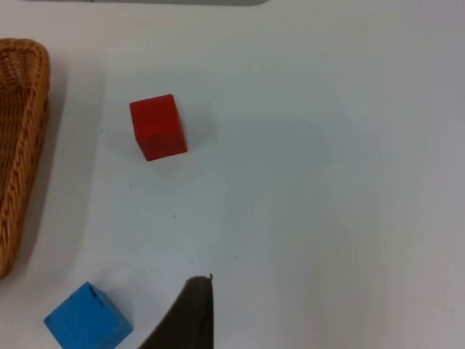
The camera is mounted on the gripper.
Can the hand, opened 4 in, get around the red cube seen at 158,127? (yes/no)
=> yes
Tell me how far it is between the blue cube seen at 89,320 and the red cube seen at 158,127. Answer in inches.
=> 7.8 in
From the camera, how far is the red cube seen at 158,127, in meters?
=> 0.462 m
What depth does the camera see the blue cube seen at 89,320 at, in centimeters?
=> 38.4 cm
